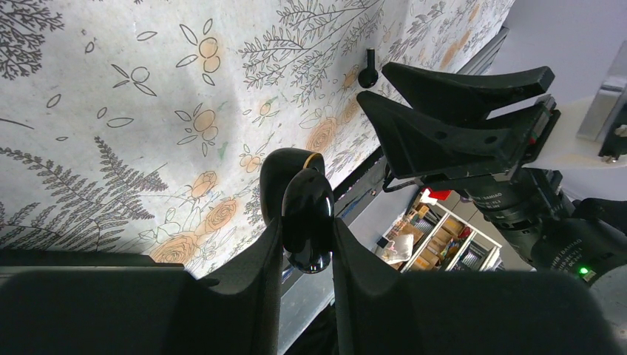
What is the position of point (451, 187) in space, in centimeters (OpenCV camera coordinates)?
(10.7, 0.5, 24.9)

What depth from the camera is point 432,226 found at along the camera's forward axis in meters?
4.359

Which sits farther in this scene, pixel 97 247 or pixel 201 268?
pixel 201 268

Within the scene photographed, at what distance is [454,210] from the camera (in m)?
4.344

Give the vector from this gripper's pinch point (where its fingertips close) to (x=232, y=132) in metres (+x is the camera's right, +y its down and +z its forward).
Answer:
(-0.045, -0.047, 0.033)

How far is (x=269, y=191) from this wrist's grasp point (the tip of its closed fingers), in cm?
2.5

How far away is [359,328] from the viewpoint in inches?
2.62

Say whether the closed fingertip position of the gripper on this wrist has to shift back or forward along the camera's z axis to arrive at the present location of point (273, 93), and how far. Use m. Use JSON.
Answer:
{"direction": "forward", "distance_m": 0.041}

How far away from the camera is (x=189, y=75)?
13.9cm

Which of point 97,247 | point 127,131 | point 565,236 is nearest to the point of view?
point 127,131

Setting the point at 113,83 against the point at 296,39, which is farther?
the point at 296,39

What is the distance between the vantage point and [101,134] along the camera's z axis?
124 mm

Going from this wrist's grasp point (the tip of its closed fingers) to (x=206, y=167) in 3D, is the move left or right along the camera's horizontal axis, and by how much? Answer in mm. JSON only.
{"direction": "left", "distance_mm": 60}

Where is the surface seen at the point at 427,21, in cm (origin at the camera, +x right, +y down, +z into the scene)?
(10.8, -15.4, 30.3)

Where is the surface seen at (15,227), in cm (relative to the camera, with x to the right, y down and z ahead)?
(-11.3, 1.8, 11.9)

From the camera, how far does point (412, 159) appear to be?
25.6 centimetres

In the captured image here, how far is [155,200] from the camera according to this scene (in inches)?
6.51

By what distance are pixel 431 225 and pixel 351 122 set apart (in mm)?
4416

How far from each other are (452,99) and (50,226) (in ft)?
0.880

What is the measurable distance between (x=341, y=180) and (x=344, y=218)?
0.118 m

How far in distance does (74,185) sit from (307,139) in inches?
6.33

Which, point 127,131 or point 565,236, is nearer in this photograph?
point 127,131

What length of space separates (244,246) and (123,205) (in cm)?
13.7

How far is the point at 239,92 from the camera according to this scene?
0.168m

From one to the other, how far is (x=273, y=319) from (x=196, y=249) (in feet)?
0.482

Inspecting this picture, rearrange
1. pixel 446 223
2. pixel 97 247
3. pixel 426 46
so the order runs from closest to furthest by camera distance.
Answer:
pixel 97 247 → pixel 426 46 → pixel 446 223

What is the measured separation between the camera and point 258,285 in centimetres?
7.2
